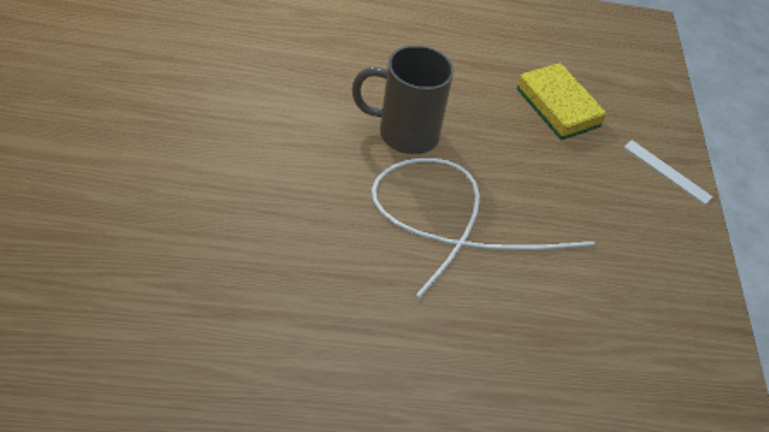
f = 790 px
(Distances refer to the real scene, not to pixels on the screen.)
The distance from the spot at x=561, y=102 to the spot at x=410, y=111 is 21.8 centimeters.
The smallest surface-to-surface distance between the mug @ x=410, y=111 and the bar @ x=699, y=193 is 23.3 centimeters.
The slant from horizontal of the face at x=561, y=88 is 0°.
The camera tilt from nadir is 41°.
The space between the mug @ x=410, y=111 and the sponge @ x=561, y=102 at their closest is 13.3 centimeters.
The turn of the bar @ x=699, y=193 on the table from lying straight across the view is 45°.
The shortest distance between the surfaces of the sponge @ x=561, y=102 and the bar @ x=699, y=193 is 4.1 centimeters.
